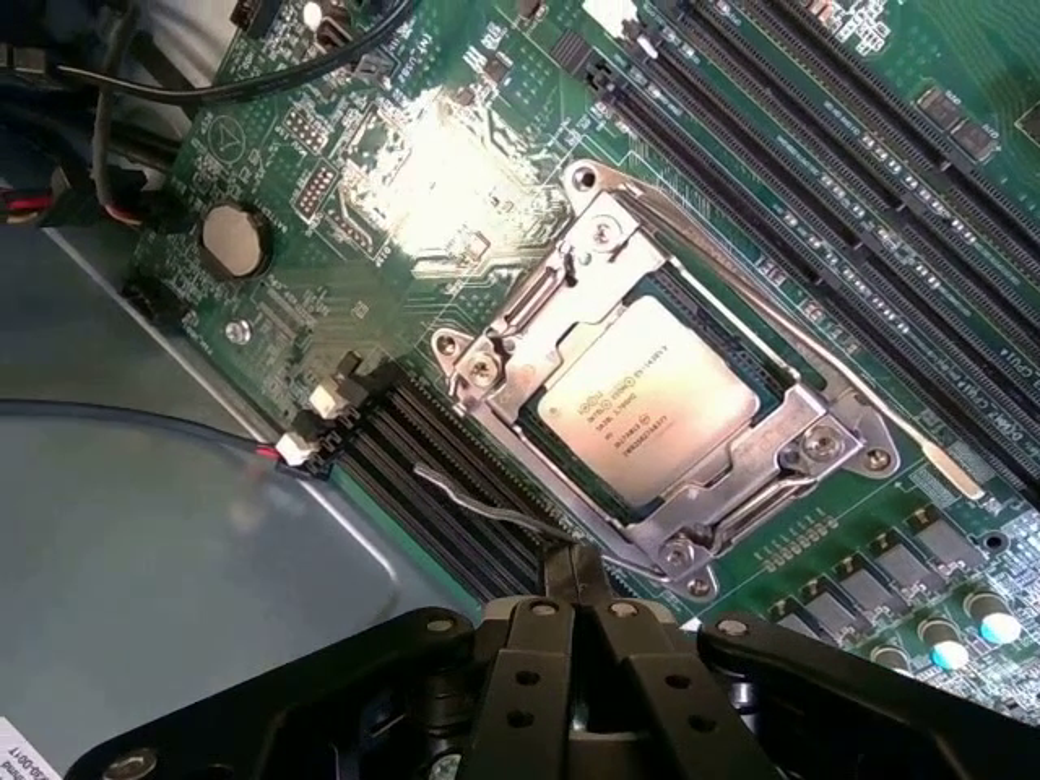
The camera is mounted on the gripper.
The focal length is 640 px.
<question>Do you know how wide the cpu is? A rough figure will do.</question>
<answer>approximately 42 millimeters</answer>
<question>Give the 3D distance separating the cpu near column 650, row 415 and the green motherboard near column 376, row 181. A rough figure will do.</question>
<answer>approximately 93 millimeters</answer>
